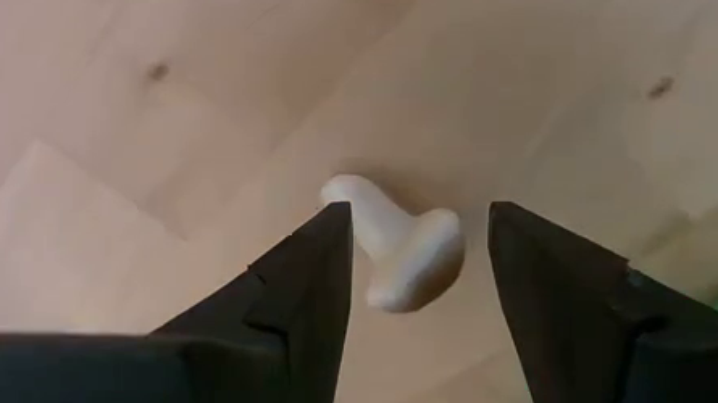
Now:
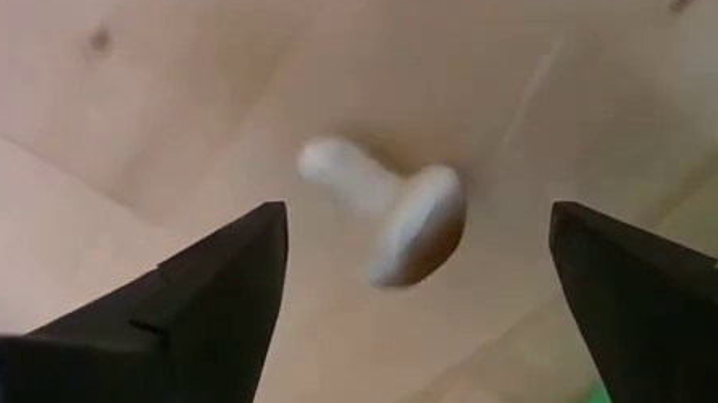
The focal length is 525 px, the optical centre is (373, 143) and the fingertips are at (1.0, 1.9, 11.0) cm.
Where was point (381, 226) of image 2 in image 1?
[394, 257]
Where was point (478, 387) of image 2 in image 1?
out of view
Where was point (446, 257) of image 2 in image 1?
[447, 290]
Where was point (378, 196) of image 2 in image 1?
[391, 231]
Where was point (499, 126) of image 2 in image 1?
[498, 179]
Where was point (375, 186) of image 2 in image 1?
[389, 221]
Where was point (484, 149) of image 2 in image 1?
[482, 197]
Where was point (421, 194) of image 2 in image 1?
[430, 233]
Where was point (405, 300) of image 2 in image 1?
[400, 325]
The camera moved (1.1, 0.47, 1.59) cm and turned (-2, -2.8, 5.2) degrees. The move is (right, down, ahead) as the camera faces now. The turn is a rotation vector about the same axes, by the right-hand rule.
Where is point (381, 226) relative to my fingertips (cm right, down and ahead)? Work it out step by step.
Same point in image 1: (394, 257)
Lens distortion: small
Without the rotation = (394, 257) rotated by (2, 2.8, -5.2) degrees = (429, 235)
Parallax in x = 429 - 381 = 48 px
Pixels from centre = 429 - 373 = 56 px
Depth = (focal length * move right - pixels from centre * move ahead) / parallax = (525 * 1.1 - 56 * 1.59) / 48 = (577.5 - 89.04) / 48 = 488.46 / 48 = 10.2 cm
Right of the camera = (x - centre x) * depth / focal length = (381 - 373) * 10.2 / 525 = 0.2 cm
Down from the camera = (y - centre y) * depth / focal length = (226 - 143) * 10.2 / 525 = 1.6 cm
Offset = (right, down, depth) - fingertips = (0.2, 1.6, 10.2) - (1.0, 1.9, 11.0) = (-0.8, -0.3, -0.8) cm
Between the fingers? yes
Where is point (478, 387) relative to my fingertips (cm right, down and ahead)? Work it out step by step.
Same point in image 1: out of view, so can't triangulate
Depth by eye ≈ 15.3 cm
Right of the camera = (x - centre x) * depth / focal length = (478 - 373) * 15.3 / 525 = 3.1 cm
Down from the camera = (y - centre y) * depth / focal length = (387 - 143) * 15.3 / 525 = 7.1 cm
Offset = (right, down, depth) - fingertips = (3.1, 7.1, 15.3) - (1.0, 1.9, 11.0) = (2.1, 5.2, 4.3) cm
Between the fingers? no
